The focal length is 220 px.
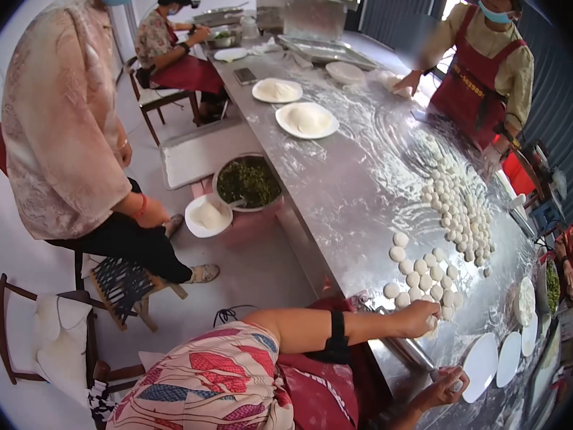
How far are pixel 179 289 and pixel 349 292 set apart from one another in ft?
2.684

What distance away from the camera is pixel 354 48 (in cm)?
264.5

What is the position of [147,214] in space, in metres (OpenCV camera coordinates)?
(-0.304, -0.004, 0.413)

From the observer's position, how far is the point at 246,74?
0.758 metres

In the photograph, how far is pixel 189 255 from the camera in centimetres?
101.1

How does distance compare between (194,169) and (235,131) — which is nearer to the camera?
(194,169)

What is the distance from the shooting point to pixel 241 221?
2.690 ft

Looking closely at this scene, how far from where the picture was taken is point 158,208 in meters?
0.437

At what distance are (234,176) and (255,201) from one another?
143mm

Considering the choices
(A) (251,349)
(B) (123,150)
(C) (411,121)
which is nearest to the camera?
(A) (251,349)

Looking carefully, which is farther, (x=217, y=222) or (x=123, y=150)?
(x=217, y=222)

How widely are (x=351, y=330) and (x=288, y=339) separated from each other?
0.100m

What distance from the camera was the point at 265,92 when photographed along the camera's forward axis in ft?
2.198

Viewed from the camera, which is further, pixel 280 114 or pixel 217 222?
pixel 217 222

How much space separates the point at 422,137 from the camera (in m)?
0.677

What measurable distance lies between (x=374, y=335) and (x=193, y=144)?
102.4cm

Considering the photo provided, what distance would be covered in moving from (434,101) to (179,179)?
126.2cm

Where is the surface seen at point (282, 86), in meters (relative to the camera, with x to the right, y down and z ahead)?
(-0.009, -0.453, 0.679)

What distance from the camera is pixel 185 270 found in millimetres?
867

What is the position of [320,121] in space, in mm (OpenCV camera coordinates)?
(103, -282, 617)

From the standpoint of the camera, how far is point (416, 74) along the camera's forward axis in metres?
0.674

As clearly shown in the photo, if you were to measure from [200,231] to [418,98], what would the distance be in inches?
47.68

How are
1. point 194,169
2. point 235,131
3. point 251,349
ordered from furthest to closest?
point 235,131 > point 194,169 > point 251,349
